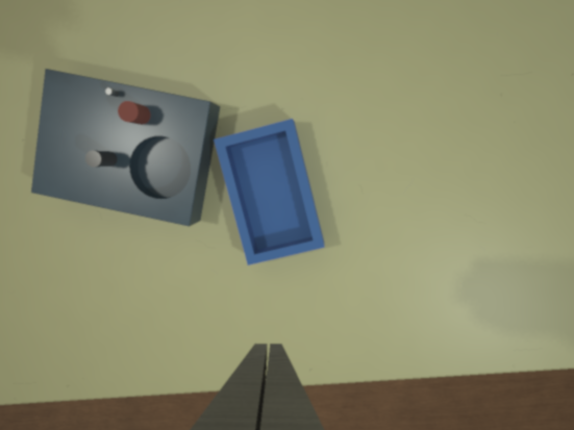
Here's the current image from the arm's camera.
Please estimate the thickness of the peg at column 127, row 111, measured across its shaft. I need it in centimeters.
1.4 cm.
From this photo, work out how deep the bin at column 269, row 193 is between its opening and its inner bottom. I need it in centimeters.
1.9 cm.
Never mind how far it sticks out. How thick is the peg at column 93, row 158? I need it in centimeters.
1.1 cm.
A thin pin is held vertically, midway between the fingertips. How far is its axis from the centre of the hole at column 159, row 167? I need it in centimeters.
11.5 cm.
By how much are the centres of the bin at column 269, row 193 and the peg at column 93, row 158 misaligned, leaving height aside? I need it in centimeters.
12.2 cm.
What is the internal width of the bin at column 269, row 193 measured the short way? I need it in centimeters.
4.6 cm.
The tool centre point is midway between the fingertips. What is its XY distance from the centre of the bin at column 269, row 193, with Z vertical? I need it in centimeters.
3.8 cm.
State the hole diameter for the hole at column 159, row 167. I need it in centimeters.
4.7 cm.
